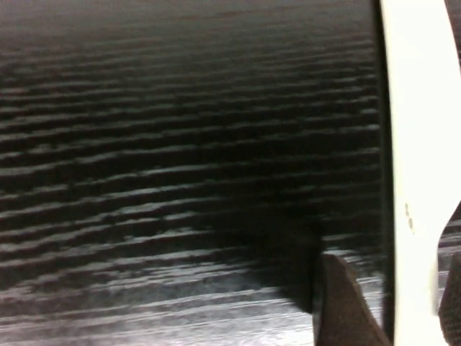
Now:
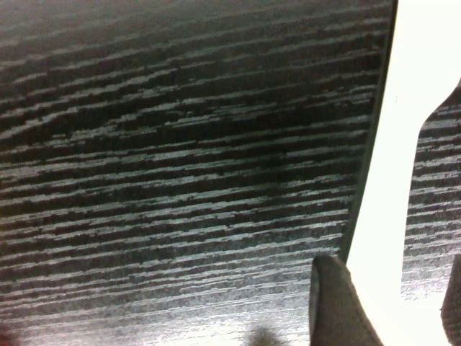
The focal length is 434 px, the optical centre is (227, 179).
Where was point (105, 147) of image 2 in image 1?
[15, 311]
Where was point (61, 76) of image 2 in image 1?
out of view
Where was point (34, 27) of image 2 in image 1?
out of view
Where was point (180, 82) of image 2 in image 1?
[113, 239]
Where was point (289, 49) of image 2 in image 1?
[241, 208]
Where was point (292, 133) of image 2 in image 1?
[239, 297]
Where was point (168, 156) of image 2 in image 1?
[93, 322]
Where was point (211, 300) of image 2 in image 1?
out of view
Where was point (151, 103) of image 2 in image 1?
[76, 262]
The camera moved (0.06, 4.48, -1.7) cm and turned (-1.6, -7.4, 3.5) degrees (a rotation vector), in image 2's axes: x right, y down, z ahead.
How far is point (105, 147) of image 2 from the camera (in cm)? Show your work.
Same point in image 1: (15, 311)
Lens distortion: small
Without the rotation = (15, 311) rotated by (1.6, 7.4, -3.5) degrees = (89, 302)
Disparity in y = 302 - 147 = 155 px
Pixels from centre = 302 - 179 = 123 px
Depth = (focal length · move down - pixels from centre · move ahead) / disparity = (434 · 4.48 - 123 · (-1.7)) / 155 = (1944.32 - (-209.1)) / 155 = 2153.42 / 155 = 13.9 cm
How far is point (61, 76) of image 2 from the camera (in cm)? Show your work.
Same point in image 1: out of view, so can't triangulate
Depth ≈ 13.6 cm
